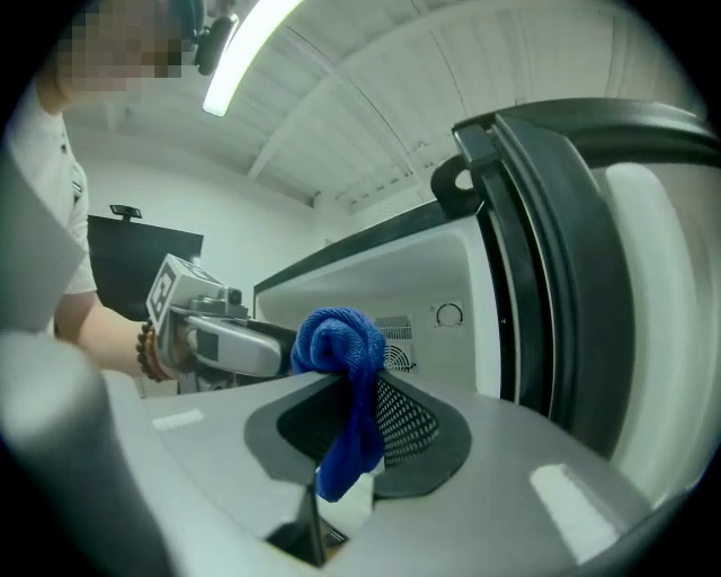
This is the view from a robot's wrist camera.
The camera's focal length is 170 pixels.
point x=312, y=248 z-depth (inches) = 84.6
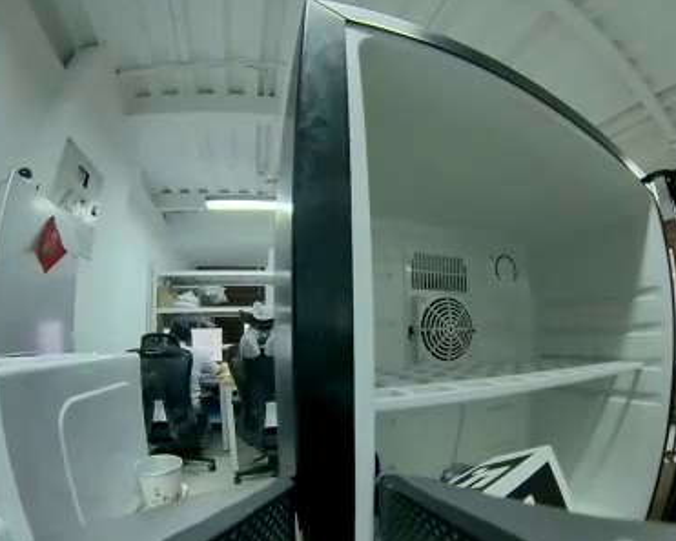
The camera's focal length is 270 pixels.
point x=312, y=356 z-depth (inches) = 3.6
